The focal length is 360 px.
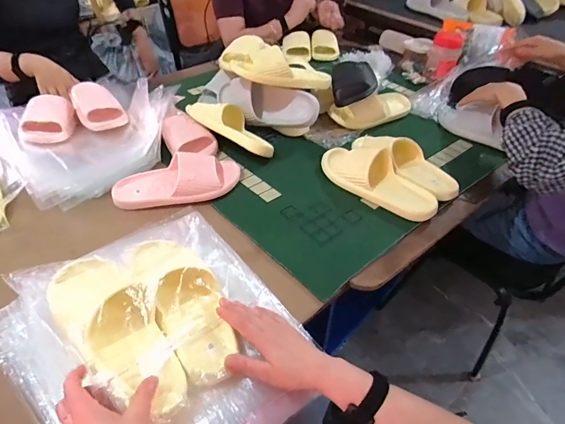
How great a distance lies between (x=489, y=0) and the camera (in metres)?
1.53

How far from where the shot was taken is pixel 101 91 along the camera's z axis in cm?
98.4

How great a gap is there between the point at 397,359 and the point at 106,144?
1.12 m

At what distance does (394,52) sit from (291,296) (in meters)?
1.36

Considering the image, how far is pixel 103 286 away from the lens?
0.47 m

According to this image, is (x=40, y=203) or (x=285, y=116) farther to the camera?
(x=285, y=116)

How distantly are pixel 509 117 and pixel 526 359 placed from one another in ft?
3.13

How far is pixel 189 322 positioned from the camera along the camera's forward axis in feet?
1.60

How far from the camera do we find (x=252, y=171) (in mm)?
839

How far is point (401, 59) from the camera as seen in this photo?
4.793 ft

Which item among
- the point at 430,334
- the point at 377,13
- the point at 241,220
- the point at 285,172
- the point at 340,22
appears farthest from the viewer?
the point at 377,13

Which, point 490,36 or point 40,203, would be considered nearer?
point 40,203

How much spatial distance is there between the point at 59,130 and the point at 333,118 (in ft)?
2.21

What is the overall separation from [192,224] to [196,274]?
140mm

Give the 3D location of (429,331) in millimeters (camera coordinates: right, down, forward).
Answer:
(545, 445, 1284)

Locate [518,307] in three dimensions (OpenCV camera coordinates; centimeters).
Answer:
(98.4, 40.1, 144.3)

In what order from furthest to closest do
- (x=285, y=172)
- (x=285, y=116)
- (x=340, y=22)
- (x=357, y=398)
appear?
(x=340, y=22) → (x=285, y=116) → (x=285, y=172) → (x=357, y=398)

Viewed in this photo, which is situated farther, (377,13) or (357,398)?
(377,13)

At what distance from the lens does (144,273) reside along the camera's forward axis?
0.49 metres

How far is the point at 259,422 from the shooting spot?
433 millimetres

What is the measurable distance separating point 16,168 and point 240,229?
53.9cm

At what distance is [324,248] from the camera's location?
0.67 metres

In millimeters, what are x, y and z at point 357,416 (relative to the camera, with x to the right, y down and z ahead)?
(94, 256, 427)
